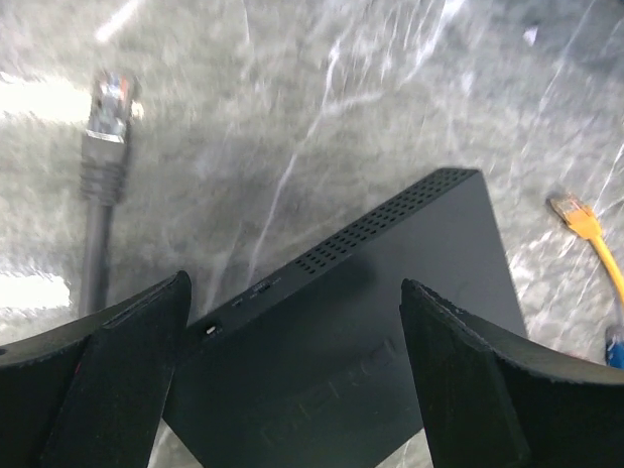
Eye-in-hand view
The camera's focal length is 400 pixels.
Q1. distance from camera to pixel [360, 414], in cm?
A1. 16.2 cm

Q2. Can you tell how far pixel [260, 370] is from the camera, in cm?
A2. 14.1 cm

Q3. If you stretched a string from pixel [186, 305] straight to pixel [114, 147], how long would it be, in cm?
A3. 6.1 cm

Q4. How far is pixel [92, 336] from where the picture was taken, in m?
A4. 0.087 m

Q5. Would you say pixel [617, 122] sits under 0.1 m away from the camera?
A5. No

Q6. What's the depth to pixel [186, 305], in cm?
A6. 14.9 cm

